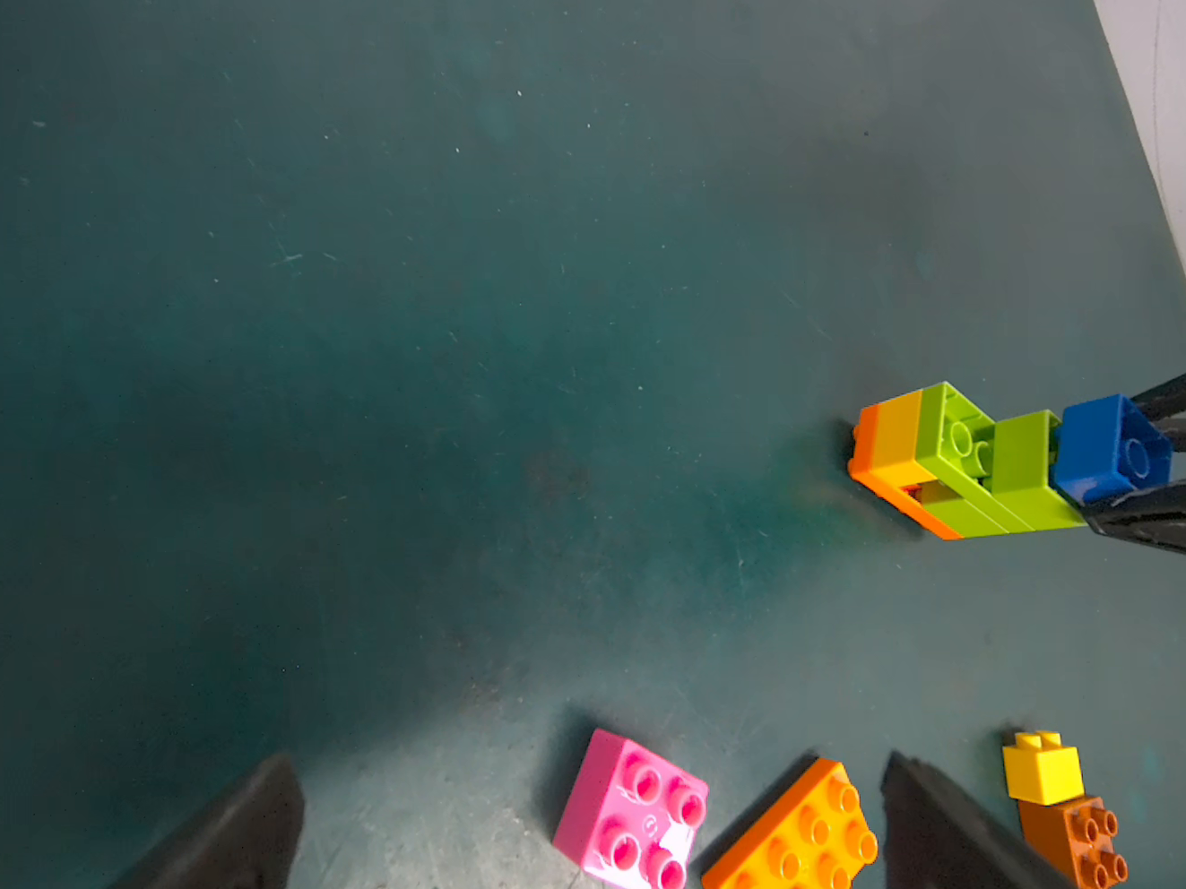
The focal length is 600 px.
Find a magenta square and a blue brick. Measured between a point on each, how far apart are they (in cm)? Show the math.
Magenta square: at (638, 803), depth: about 15.8 cm
Blue brick: at (1117, 456), depth: about 19.4 cm
Offset across the image: about 17.9 cm
Depth offset = 19.4 - 15.8 = 3.6 cm
Distance = sqrt(offset across the image^2 + depth offset^2) = sqrt(17.9^2 + 3.6^2) = 18.3 cm
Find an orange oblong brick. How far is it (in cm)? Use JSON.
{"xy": [776, 882], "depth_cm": 18.5}
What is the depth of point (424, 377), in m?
0.175
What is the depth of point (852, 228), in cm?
28.6
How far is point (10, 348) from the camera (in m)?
0.133
